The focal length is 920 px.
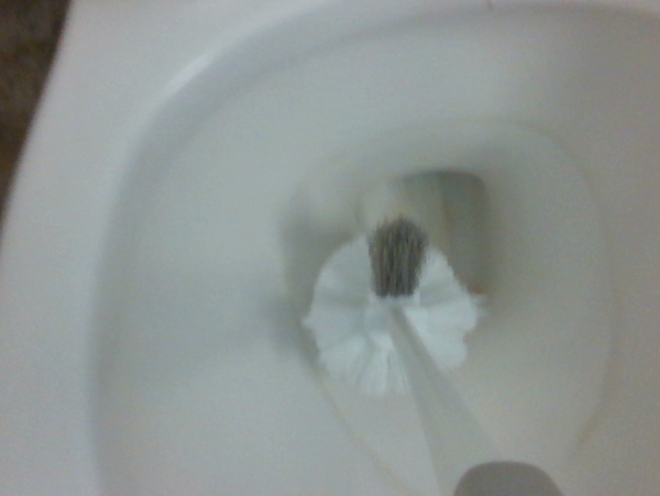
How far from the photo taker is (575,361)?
1.688 feet

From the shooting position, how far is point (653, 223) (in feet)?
1.539

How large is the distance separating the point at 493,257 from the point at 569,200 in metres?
0.070

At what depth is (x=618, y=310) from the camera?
0.500m

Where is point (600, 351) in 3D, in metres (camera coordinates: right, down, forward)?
(0.146, 0.056, 0.507)

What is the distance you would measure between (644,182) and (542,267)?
9.0 centimetres

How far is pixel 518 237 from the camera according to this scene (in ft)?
1.788

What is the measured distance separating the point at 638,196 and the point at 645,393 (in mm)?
101

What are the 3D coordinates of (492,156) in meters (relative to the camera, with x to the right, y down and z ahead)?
(0.090, -0.051, 0.514)

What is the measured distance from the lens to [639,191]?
46.9 centimetres

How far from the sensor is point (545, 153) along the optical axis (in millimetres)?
496

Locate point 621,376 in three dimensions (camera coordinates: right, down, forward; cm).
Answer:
(15.3, 6.8, 49.4)

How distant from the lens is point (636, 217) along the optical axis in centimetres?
47.9

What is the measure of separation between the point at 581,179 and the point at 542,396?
122 millimetres

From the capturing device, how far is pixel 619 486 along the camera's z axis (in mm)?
473

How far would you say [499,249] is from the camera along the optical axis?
558 mm
